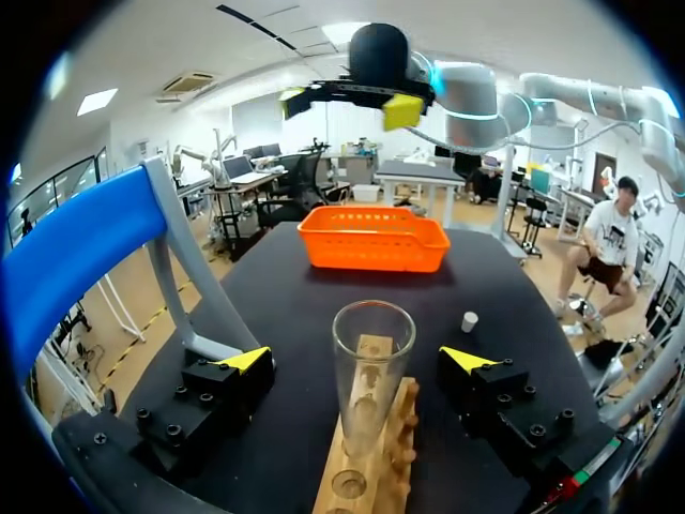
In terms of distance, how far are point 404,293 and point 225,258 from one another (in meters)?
2.247

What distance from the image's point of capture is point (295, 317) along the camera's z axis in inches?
13.66

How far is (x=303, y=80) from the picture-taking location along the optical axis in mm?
3488

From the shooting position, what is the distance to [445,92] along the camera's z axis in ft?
0.884

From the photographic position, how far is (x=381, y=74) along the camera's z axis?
0.580 feet

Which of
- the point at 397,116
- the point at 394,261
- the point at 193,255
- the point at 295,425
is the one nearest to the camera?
the point at 397,116

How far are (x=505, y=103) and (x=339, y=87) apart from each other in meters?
0.363

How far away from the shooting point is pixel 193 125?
138.58 inches

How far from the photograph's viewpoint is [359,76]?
18.3cm

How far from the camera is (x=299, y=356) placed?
0.931 ft

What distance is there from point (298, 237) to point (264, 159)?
16.959 feet

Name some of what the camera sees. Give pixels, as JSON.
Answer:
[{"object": "clear glass test tube", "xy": [369, 369]}]

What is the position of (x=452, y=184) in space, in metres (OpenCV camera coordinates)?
(0.740, -0.620, 1.506)

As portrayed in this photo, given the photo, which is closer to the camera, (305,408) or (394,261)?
(305,408)

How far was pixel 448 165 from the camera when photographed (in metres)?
3.928

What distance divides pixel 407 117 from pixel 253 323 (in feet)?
1.131

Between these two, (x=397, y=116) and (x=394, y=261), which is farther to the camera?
(x=394, y=261)

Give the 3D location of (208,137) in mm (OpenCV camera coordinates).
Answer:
(-3579, -3216, 4080)
